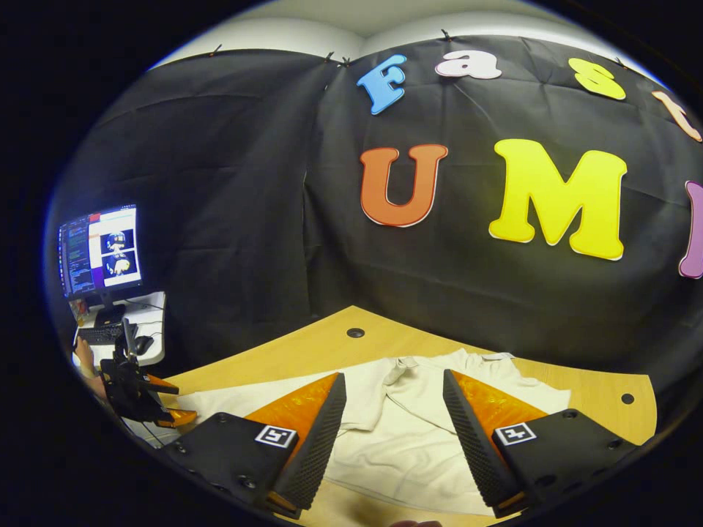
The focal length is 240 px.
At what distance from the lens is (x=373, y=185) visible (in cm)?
77.8

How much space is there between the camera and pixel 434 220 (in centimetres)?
64.5

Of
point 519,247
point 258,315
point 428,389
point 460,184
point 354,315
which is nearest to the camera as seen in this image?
point 428,389

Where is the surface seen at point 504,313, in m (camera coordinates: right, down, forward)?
(0.416, 0.159, 0.534)

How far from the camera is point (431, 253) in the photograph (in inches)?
26.30

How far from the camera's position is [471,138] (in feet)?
1.70

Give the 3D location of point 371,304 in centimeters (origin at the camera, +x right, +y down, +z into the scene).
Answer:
(7.4, 17.8, 87.4)

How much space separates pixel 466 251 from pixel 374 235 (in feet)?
1.08

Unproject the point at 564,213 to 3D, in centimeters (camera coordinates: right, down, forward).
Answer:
(50.6, -14.9, 38.3)

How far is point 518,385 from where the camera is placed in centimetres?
37.1

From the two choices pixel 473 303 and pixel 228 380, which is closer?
pixel 228 380

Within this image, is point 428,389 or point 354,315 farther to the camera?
point 354,315

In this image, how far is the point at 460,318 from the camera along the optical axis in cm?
63.1

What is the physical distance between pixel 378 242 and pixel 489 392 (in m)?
0.72

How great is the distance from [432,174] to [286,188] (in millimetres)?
605

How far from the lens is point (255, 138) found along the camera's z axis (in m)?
0.81

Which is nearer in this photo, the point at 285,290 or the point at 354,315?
the point at 354,315

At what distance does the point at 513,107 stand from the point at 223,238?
1.17 m

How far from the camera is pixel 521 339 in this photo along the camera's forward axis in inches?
19.70

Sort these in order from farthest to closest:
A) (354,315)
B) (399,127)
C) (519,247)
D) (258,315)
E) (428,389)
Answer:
(258,315), (354,315), (399,127), (519,247), (428,389)

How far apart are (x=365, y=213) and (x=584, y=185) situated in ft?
2.32

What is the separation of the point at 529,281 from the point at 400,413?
1.566 ft

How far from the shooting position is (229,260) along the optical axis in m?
0.92
